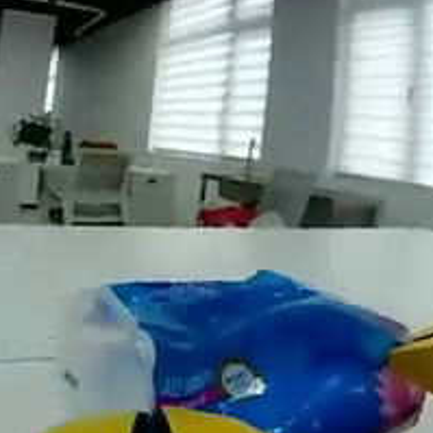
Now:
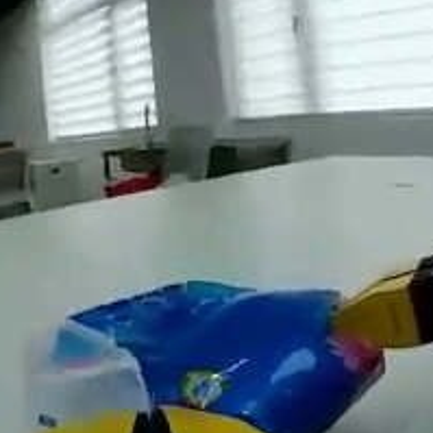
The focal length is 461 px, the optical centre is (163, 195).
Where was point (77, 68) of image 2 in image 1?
[190, 85]
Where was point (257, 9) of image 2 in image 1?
[376, 70]
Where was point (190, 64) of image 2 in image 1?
[302, 108]
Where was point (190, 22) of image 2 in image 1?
[310, 68]
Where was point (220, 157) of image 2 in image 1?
[316, 207]
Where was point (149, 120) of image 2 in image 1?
[252, 153]
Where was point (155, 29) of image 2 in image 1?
[275, 66]
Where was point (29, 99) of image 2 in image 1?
[136, 104]
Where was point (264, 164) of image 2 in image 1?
[355, 223]
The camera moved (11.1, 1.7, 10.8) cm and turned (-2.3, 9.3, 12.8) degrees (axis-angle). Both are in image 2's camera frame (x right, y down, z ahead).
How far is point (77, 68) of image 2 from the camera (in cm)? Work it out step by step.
Match in image 1: (190, 85)
Lens distortion: too large to triangulate
Estimated depth ≈ 386.8 cm
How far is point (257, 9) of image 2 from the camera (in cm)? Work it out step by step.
Match in image 1: (376, 70)
Lens distortion: too large to triangulate
Estimated depth ≈ 244.1 cm
